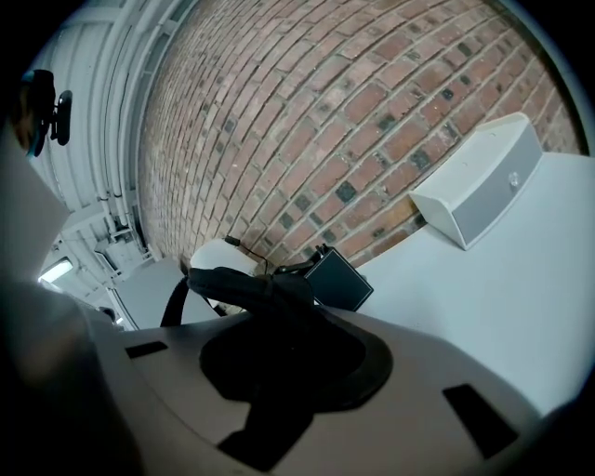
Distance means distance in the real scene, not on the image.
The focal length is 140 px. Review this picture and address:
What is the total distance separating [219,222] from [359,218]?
1.734 feet

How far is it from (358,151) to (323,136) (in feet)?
0.28

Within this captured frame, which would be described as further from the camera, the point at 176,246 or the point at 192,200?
the point at 176,246

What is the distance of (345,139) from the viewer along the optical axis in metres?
0.27

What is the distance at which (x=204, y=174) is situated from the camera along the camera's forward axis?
0.47m

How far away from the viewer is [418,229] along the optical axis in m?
0.28

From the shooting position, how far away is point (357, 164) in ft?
0.92

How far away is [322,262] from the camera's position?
22.7 centimetres

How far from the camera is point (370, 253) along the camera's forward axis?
349 millimetres

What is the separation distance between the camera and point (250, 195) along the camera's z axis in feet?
1.41

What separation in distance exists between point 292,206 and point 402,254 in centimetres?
29.4

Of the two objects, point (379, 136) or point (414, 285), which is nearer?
point (414, 285)

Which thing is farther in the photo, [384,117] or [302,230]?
[302,230]

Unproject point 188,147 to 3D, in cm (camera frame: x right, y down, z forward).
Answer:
(-48.6, -39.3, 45.8)

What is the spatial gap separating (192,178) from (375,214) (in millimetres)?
719

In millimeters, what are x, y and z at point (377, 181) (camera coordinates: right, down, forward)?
(176, -123, 278)

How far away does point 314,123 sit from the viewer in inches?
10.85

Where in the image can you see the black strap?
(247, 284)
